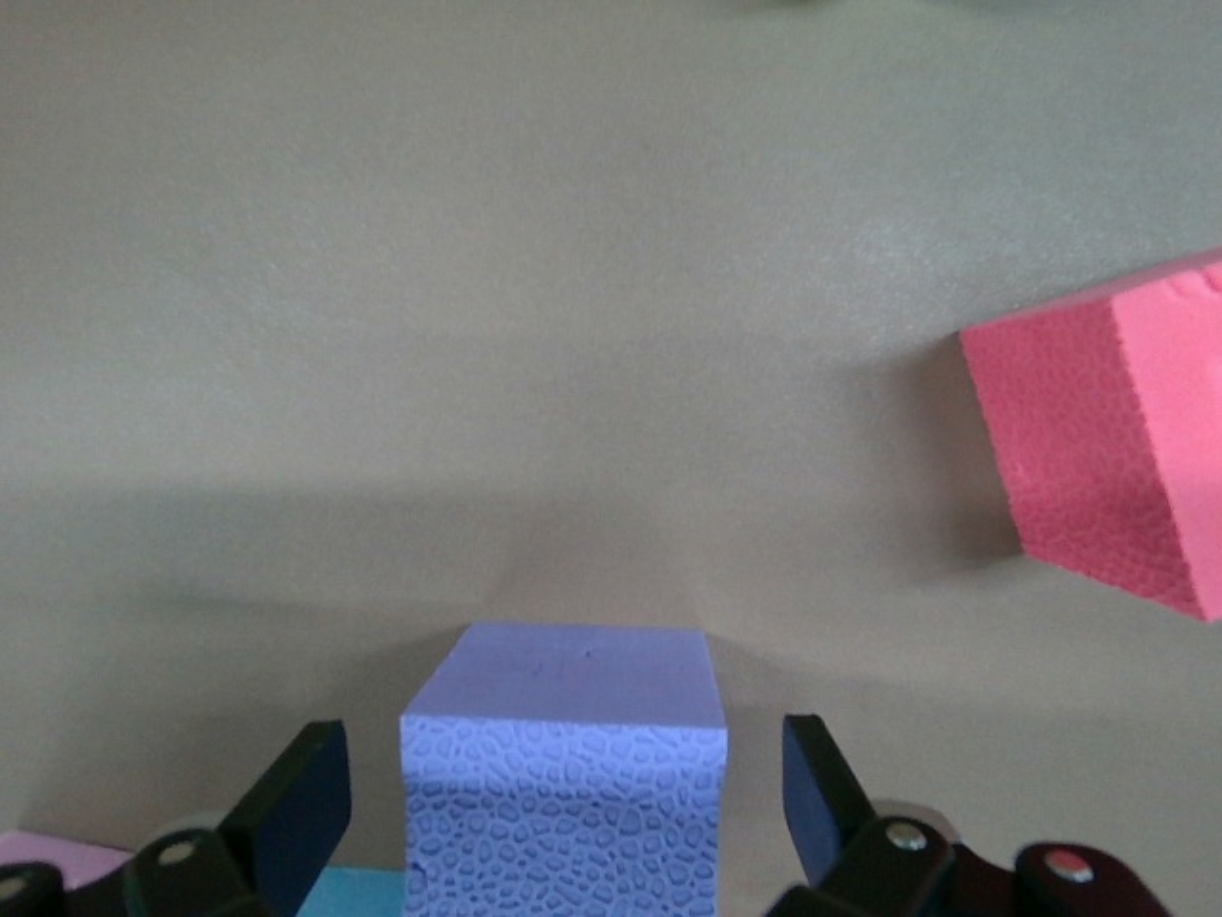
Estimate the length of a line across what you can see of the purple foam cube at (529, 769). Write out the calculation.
Real size ≈ 5.7 cm
Edge pixels: (403, 769), (724, 769)
Size in the image = 724 - 403 = 321 px
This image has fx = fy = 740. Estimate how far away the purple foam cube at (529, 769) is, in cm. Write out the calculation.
Distance = focal length · real size / size in the image = 740 · 5.7 / 321 = 13.1 cm
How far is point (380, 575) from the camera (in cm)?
19.3
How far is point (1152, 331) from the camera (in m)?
0.12
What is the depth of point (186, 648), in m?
0.20
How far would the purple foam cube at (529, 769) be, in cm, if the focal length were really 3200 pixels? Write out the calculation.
Distance = focal length · real size / size in the image = 3200 · 5.7 / 321 = 56.8 cm
